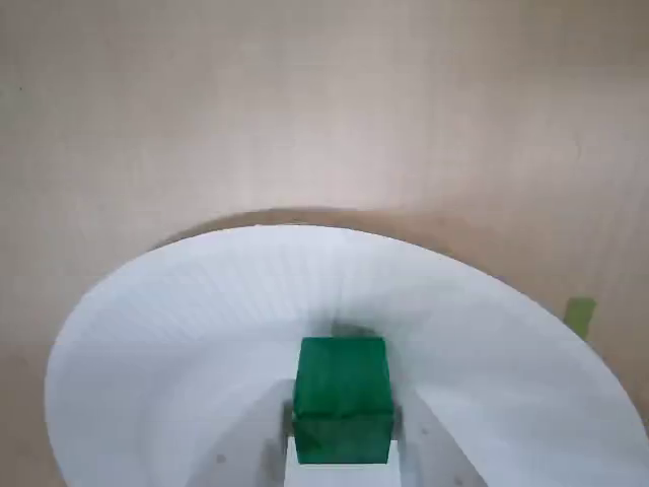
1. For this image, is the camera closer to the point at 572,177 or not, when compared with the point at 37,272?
yes
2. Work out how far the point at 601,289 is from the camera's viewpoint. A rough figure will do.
about 77mm
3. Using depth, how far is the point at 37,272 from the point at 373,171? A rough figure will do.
about 103mm
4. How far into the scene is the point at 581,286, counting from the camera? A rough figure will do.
about 78mm
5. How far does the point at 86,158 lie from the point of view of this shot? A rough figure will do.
about 89mm
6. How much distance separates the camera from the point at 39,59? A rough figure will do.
about 82mm
